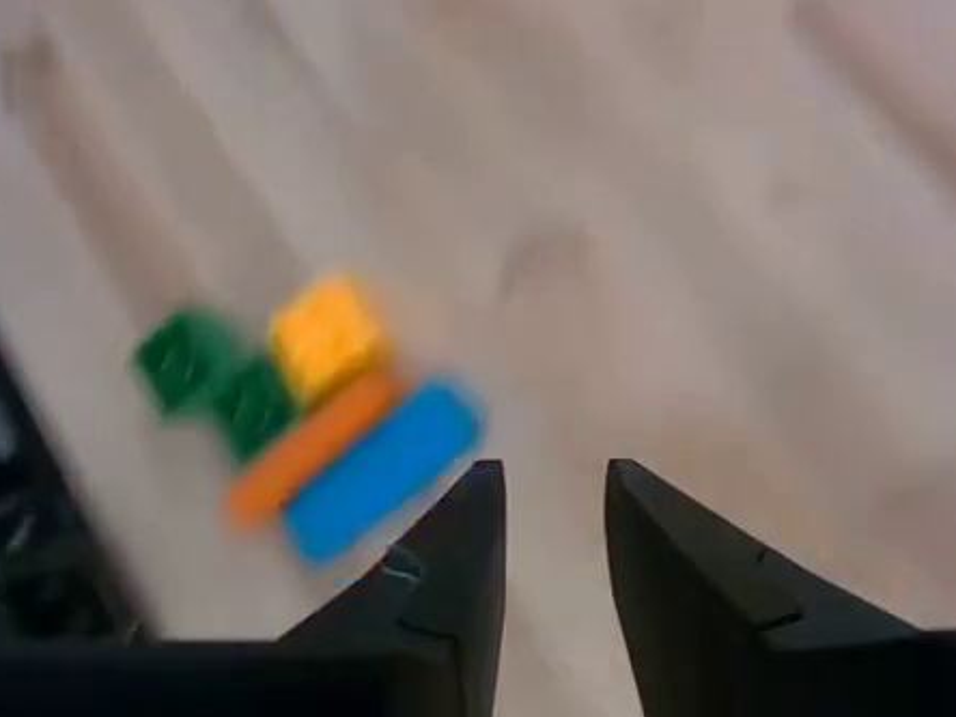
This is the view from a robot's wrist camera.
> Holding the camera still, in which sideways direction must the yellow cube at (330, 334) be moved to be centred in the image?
right
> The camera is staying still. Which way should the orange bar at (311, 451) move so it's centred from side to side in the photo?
right
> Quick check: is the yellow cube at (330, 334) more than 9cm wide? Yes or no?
No
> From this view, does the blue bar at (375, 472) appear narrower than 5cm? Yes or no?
Yes
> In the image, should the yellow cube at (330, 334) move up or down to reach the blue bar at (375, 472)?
down
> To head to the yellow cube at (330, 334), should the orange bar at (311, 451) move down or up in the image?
up
